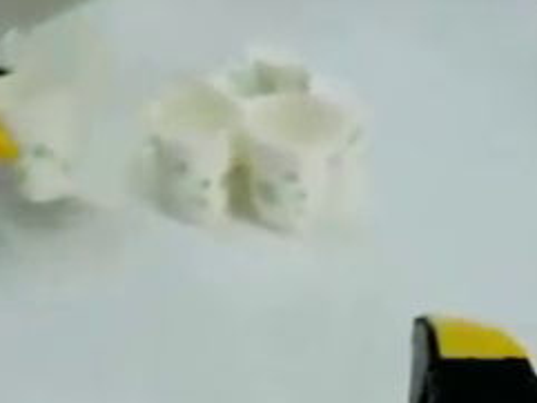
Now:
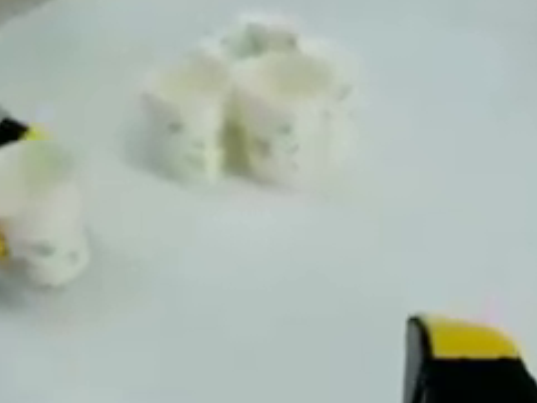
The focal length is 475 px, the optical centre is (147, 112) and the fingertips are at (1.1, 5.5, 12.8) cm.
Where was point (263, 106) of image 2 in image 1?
[271, 151]
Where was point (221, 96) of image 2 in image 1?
[228, 136]
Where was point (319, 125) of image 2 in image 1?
[328, 171]
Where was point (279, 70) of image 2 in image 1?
[289, 113]
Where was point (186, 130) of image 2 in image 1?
[191, 170]
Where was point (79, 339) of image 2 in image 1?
[73, 366]
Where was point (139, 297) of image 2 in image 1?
[137, 332]
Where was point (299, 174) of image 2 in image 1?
[306, 220]
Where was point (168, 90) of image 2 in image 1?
[174, 127]
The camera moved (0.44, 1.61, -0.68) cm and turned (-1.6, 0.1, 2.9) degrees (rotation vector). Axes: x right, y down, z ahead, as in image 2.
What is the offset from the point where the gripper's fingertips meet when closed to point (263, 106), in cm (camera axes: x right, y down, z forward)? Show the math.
Same point in image 1: (271, 151)
Lens distortion: small
Corrected for the turn = (271, 151) rotated by (1.6, -0.1, -2.9) degrees = (271, 131)
Parallax in y = 131 - 106 = 25 px
Pixels from centre = 131 - 112 = 19 px
Depth = (focal length · move down - pixels from centre · move ahead) / parallax = (475 · 1.61 - 19 · (-0.68)) / 25 = (764.75 - (-12.92)) / 25 = 777.67 / 25 = 31.1 cm
Right of the camera ≈ 7.8 cm
Down from the camera ≈ -0.4 cm
Offset = (right, down, depth) - fingertips = (7.8, -0.4, 31.1) - (1.1, 5.5, 12.8) = (6.7, -5.9, 18.3) cm
Is that point where the fingertips would close? no
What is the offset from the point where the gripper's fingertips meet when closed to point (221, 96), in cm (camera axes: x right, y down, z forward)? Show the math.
Same point in image 1: (228, 136)
Lens distortion: small
Corrected for the turn = (228, 136) rotated by (1.6, -0.1, -2.9) degrees = (228, 119)
Parallax in y = 119 - 96 = 23 px
Pixels from centre = 119 - 112 = 7 px
Depth = (focal length · move down - pixels from centre · move ahead) / parallax = (475 · 1.61 - 7 · (-0.68)) / 23 = (764.75 - (-4.76)) / 23 = 769.51 / 23 = 33.5 cm
Right of the camera = (x - centre x) · depth / focal length = (221 - 147) · 33.5 / 475 = 5.2 cm
Down from the camera = (y - centre y) · depth / focal length = (96 - 112) · 33.5 / 475 = -1.1 cm
Offset = (right, down, depth) - fingertips = (5.2, -1.1, 33.5) - (1.1, 5.5, 12.8) = (4.1, -6.6, 20.7) cm
Is that point where the fingertips would close? no
